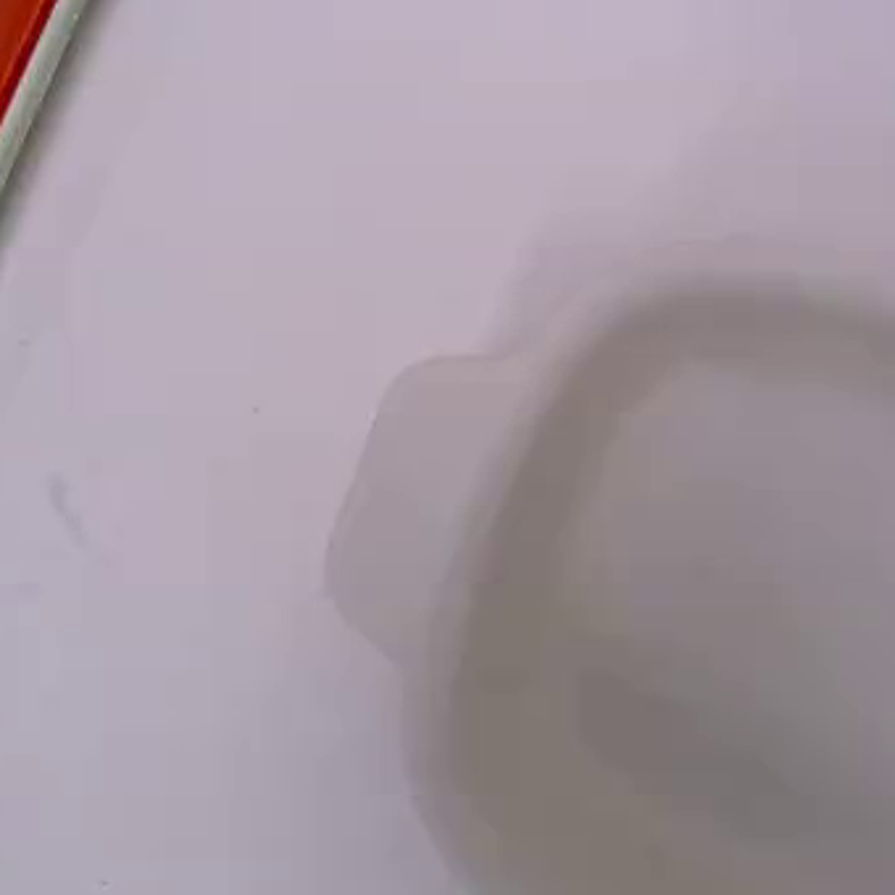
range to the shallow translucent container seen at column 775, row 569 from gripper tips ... 5.9 inches
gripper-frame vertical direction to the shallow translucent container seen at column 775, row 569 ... down
